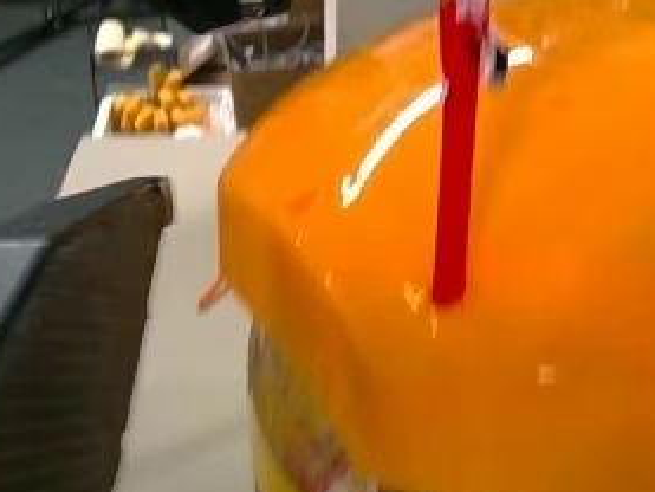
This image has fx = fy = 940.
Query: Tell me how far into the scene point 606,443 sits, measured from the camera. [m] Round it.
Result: 0.11
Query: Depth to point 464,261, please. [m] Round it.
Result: 0.11
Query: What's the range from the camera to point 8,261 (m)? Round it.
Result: 0.08
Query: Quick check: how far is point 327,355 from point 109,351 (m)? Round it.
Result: 0.05
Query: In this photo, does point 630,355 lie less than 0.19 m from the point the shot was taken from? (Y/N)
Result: Y.
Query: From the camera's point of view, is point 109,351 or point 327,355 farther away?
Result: point 327,355
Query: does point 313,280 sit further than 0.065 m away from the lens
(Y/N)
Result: Y.
